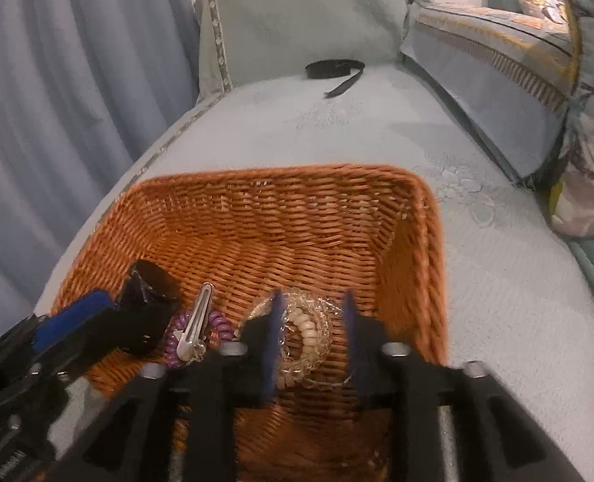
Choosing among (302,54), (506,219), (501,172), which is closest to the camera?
(506,219)

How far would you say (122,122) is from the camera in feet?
1.92

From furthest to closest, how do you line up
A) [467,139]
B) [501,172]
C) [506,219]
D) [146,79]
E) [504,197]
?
1. [146,79]
2. [467,139]
3. [501,172]
4. [504,197]
5. [506,219]

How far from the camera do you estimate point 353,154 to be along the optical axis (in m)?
0.32

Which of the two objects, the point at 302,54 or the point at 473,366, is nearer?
the point at 473,366

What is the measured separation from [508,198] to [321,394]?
10.94 inches

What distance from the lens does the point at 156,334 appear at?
160mm

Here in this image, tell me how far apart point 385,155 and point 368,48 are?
2.156ft

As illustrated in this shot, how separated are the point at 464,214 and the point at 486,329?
0.396ft

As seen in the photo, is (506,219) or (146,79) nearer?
(506,219)

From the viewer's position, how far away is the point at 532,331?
0.14m

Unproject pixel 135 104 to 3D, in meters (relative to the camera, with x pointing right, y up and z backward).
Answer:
(-0.478, 0.393, -0.604)

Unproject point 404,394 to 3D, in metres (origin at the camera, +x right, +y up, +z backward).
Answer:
(0.028, -0.042, -0.060)

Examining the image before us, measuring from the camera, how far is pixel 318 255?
20.7cm

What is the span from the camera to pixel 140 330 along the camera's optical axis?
15.0cm

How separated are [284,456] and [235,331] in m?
0.09

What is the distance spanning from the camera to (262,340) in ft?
0.28

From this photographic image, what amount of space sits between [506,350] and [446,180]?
198 millimetres

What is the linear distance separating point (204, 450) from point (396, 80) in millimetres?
750

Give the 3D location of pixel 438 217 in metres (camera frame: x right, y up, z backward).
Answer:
(0.079, 0.013, -0.135)

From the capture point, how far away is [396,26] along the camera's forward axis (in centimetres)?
62.4

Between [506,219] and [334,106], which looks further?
[334,106]

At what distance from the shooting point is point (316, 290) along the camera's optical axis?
18.6 cm
